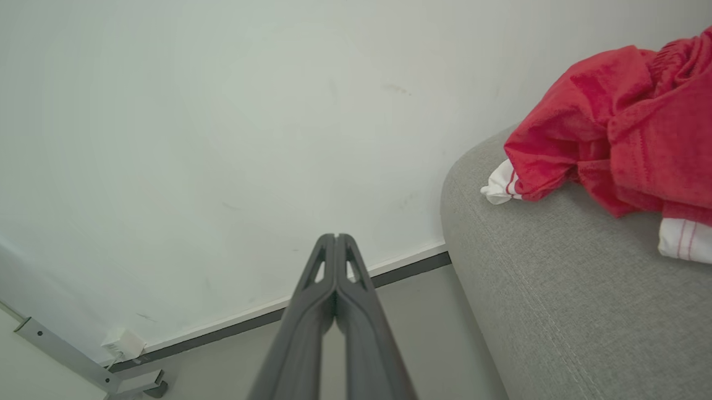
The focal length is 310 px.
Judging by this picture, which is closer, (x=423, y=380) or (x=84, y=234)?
(x=423, y=380)

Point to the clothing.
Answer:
[636, 126]

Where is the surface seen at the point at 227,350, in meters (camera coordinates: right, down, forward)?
(-0.383, 0.445, 0.827)

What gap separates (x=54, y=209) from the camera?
2.153 ft

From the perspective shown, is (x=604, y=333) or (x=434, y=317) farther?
(x=434, y=317)

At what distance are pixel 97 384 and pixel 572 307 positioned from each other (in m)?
1.110

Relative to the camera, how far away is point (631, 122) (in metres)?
0.196

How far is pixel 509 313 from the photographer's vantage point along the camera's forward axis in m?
0.263

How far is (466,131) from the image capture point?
59.4 centimetres

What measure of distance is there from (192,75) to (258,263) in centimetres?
44.3

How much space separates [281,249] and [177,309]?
1.323ft

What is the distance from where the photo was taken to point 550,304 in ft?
0.749

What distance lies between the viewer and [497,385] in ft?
1.591

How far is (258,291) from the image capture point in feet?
2.594

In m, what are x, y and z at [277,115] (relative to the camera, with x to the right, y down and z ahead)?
(-0.151, -0.160, 0.571)

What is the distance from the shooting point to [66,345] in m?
0.702

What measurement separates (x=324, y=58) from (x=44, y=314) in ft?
3.784

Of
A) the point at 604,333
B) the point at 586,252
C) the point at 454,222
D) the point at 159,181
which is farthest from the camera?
the point at 159,181
